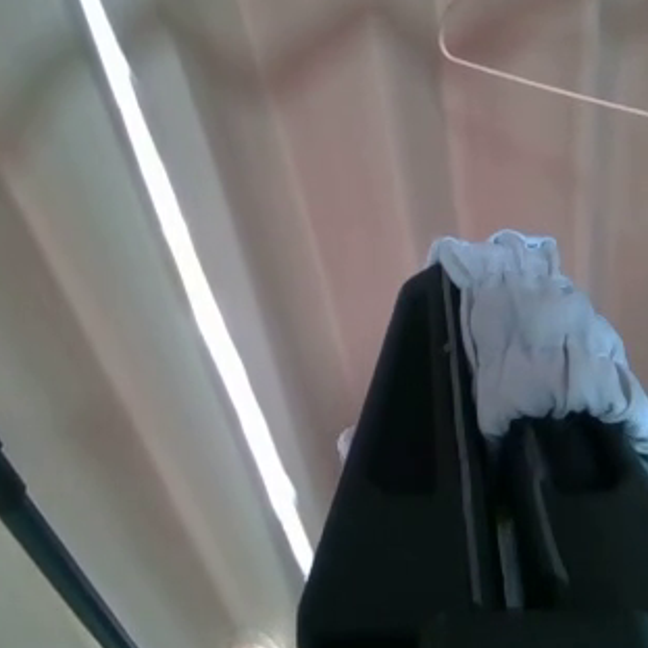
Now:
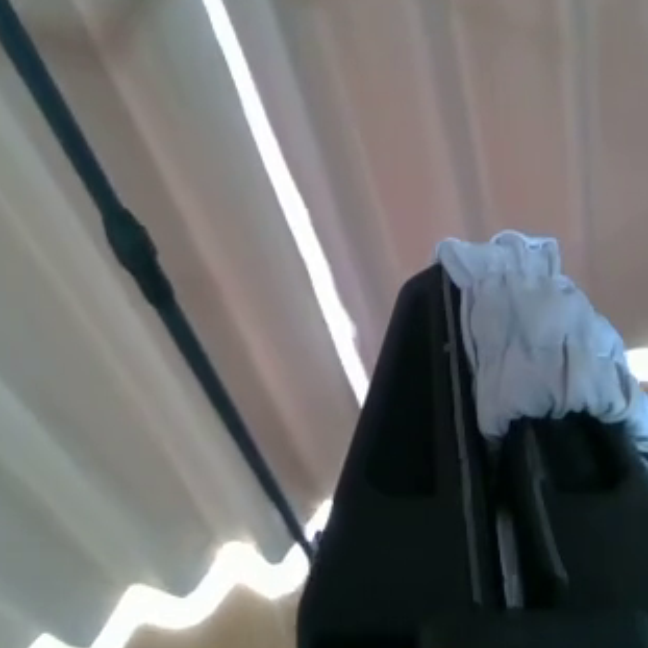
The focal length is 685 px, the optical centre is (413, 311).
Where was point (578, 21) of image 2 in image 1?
[598, 161]
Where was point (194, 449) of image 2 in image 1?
hidden
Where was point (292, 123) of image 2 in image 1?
[231, 259]
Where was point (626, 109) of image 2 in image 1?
[644, 255]
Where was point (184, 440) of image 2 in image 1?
hidden
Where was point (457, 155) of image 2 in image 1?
hidden
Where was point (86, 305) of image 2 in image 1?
out of view
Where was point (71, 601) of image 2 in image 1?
out of view
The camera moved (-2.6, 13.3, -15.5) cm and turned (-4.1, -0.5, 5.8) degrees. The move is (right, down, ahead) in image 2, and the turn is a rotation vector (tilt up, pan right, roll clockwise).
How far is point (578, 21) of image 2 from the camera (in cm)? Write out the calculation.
Same point in image 1: (598, 161)
Lens distortion: small
Corrected for the turn = (598, 161) rotated by (4.1, 0.5, -5.8) degrees = (589, 90)
Shift in y = 90 - 21 = 69 px
Pixels from centre = 90 - 311 = -221 px
Depth = (focal length * move down - pixels from centre * move ahead) / shift = (685 * 13.3 - (-221) * (-15.5)) / 69 = (9110.5 - 3425.5) / 69 = 5685 / 69 = 82.4 cm
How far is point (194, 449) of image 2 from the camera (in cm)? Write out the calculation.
Same point in image 1: hidden, so can't triangulate
Depth ~ 103.3 cm
